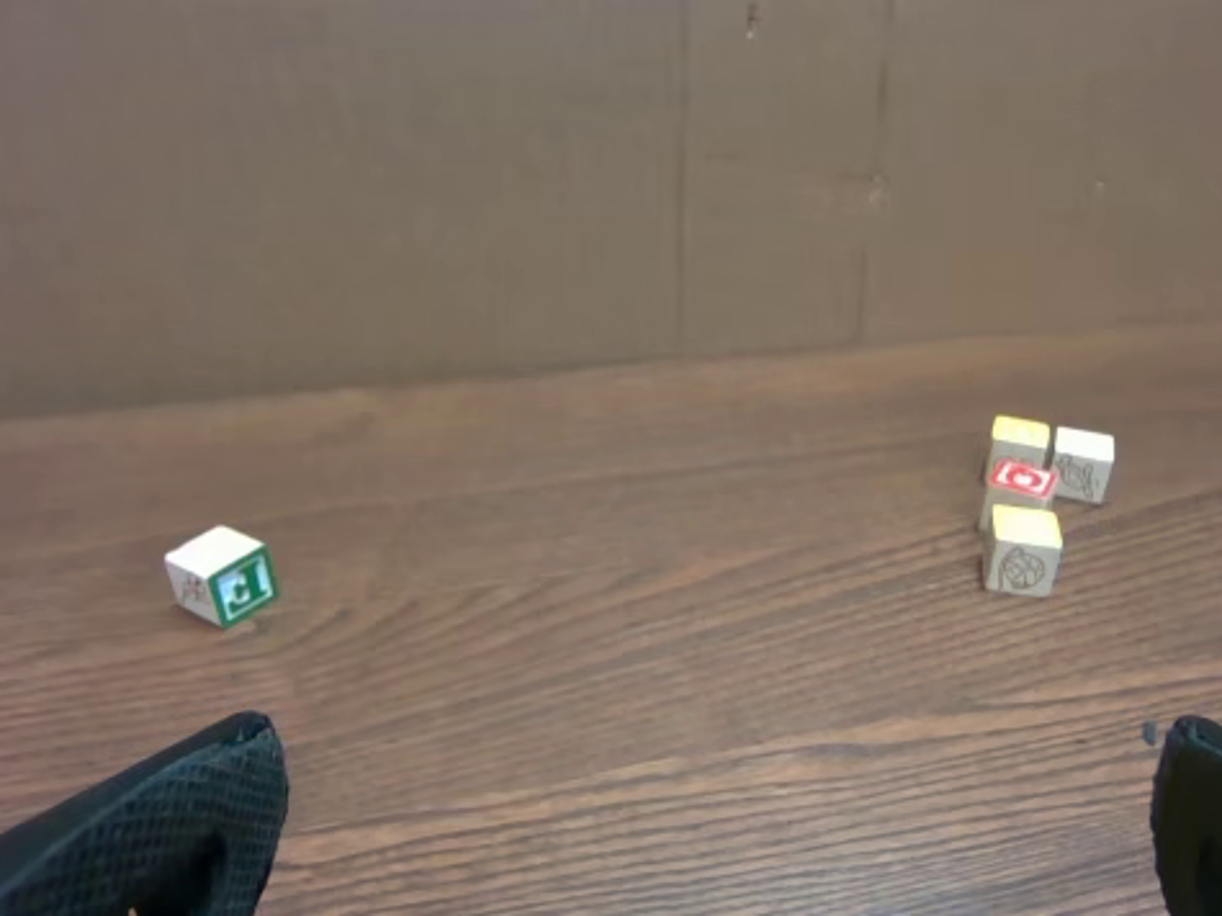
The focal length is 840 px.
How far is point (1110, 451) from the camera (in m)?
0.456
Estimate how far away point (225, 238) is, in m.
0.533
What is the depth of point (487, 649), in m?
0.356
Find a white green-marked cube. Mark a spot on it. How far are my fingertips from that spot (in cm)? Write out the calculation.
Where the fingertips would meet: pixel (699, 760), depth ≈ 9.5 cm
White green-marked cube: pixel (222, 575), depth ≈ 35.4 cm
Ahead = object depth - fingertip depth = 35.4 - 9.5 = 25.9 cm
Right of the fingertips ≈ -20.6 cm
Down from the fingertips ≈ 1.3 cm
Total distance = √(ahead² + right² + down²) = √(25.9² + (-20.6)² + 1.3²) = 33.1 cm
